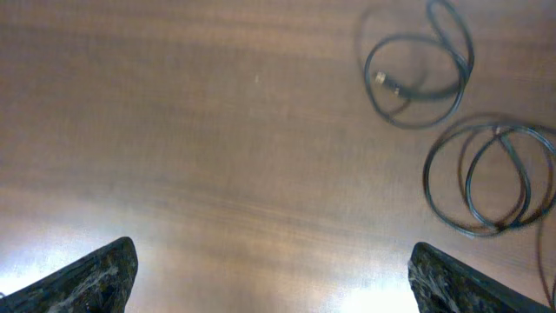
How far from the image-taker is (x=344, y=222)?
0.42 meters

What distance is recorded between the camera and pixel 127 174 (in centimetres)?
45.4

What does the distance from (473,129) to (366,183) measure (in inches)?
6.82

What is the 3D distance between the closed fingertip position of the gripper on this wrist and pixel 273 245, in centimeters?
34.6

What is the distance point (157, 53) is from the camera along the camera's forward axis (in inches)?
18.06

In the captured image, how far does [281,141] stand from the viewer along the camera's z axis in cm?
43.2

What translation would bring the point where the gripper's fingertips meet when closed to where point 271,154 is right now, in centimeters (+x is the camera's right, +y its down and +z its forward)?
(-0.6, -3.6, 33.8)

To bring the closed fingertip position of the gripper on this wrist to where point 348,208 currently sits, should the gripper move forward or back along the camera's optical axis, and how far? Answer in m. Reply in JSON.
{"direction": "forward", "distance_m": 0.323}

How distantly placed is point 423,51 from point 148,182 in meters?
0.47

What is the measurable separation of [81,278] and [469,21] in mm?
532

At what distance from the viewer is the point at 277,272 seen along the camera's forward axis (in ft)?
1.39

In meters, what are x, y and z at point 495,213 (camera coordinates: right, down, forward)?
(0.313, 0.083, 0.397)

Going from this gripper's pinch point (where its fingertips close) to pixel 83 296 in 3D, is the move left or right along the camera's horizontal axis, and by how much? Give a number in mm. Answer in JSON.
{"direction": "left", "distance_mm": 48}

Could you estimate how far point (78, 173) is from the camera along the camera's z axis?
462 mm

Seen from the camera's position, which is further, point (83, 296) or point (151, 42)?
point (151, 42)

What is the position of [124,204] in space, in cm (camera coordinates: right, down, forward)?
(-24.3, 8.0, 45.1)

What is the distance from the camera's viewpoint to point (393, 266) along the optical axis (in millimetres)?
407

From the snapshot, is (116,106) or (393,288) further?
(116,106)

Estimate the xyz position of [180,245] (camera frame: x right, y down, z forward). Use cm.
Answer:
(-14.9, 14.1, 43.9)

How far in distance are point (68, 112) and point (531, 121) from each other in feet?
2.35

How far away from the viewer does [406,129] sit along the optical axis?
1.362 ft

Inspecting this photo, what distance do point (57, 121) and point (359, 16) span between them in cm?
52.0

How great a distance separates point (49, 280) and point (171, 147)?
403mm

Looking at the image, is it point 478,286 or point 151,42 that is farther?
point 151,42

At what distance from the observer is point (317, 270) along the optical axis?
1.369ft
